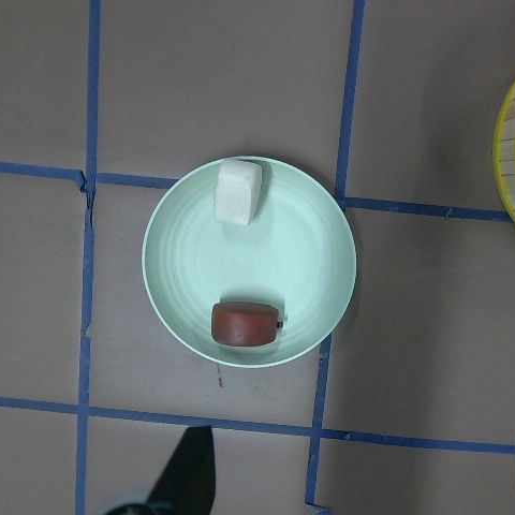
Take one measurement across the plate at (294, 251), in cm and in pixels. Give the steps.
Real size ≈ 20.0 cm
Opposite edges: (142, 262), (356, 262)
Apparent size = 356 - 142 = 214 px
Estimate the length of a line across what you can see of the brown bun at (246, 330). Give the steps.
Real size ≈ 4.2 cm
Opposite edges: (246, 303), (246, 347)
Apparent size = 347 - 303 = 44 px
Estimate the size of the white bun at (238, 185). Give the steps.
Real size ≈ 5.7 cm
Opposite edges: (231, 223), (243, 161)
Apparent size = √((243 - 231)² + (223 - 161)²) = 63 px
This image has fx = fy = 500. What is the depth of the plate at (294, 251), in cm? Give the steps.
Distance from the camera = focal length · real size / apparent size = 500 · 20.0 / 214 = 46.7 cm
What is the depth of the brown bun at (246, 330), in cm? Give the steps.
Distance from the camera = focal length · real size / apparent size = 500 · 4.2 / 44 = 47.7 cm
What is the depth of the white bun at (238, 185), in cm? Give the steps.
Distance from the camera = focal length · real size / apparent size = 500 · 5.7 / 63 = 45.2 cm
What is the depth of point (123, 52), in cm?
45.4
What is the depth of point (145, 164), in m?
0.476
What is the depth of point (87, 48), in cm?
45.3
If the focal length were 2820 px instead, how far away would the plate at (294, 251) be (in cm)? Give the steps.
Distance from the camera = focal length · real size / apparent size = 2820 · 20.0 / 214 = 263.6 cm
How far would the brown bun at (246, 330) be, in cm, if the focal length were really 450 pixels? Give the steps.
Distance from the camera = focal length · real size / apparent size = 450 · 4.2 / 44 = 43.0 cm
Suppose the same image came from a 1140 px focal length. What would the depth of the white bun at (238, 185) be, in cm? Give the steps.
Distance from the camera = focal length · real size / apparent size = 1140 · 5.7 / 63 = 103.1 cm
